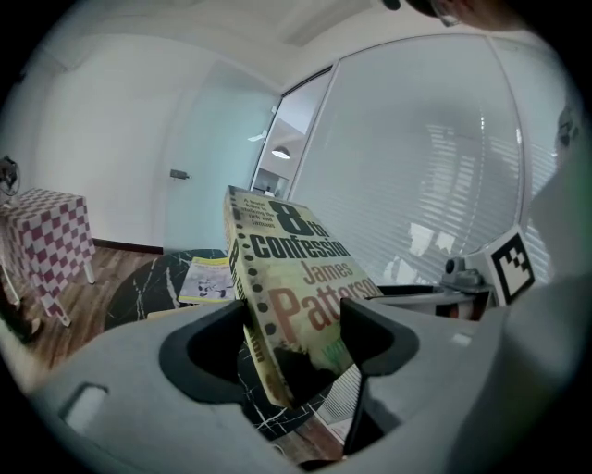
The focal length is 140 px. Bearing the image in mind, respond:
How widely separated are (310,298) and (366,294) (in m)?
0.078

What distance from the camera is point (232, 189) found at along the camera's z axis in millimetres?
170

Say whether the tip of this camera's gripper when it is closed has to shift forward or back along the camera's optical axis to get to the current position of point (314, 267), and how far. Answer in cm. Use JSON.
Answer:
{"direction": "forward", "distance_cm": 3.4}

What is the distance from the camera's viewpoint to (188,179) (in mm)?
864

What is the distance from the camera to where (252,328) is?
0.096 metres

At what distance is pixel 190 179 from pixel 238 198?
1092 millimetres

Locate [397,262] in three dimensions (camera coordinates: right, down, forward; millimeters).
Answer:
(420, 113, 507)

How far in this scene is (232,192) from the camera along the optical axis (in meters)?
0.166

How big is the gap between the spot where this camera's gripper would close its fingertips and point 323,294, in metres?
0.024

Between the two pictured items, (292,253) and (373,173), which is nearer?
(292,253)

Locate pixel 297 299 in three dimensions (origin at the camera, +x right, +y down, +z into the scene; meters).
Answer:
(0.000, 0.055, 0.114)

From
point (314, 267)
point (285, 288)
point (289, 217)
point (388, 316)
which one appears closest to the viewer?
point (388, 316)

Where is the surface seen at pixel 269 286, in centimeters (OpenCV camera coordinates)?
(-2.3, 4.3, 11.2)

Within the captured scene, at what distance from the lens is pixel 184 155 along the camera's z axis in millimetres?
785

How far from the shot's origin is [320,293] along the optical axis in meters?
0.126

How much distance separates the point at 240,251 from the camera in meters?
0.120

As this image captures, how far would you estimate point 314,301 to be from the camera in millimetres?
119

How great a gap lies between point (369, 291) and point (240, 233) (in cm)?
16.3

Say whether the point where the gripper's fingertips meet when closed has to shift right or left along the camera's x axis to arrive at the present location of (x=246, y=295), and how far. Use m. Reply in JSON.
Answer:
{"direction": "left", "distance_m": 0.049}

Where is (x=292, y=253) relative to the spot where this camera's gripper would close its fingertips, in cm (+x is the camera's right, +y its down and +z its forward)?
(-1.2, -3.5, 3.4)

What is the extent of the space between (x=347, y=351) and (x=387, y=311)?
5.8 cm

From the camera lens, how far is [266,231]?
0.148 m

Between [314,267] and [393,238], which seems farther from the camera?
[393,238]

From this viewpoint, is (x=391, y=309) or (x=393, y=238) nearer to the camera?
(x=391, y=309)

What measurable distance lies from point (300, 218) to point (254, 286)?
0.127m

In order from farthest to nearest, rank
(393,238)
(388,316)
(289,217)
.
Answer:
(393,238), (289,217), (388,316)
